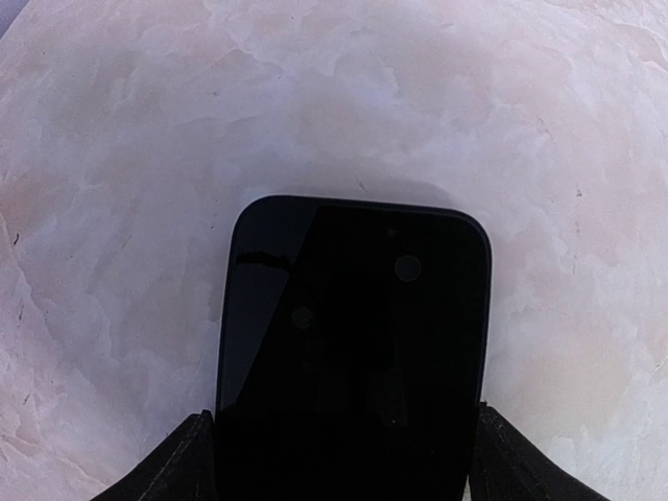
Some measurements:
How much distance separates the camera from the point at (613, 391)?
0.10m.

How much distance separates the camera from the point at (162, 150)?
0.11m.

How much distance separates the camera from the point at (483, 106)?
0.11m.

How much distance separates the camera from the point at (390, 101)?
0.11m.

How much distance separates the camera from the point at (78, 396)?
0.10m.

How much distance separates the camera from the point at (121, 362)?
0.10m.

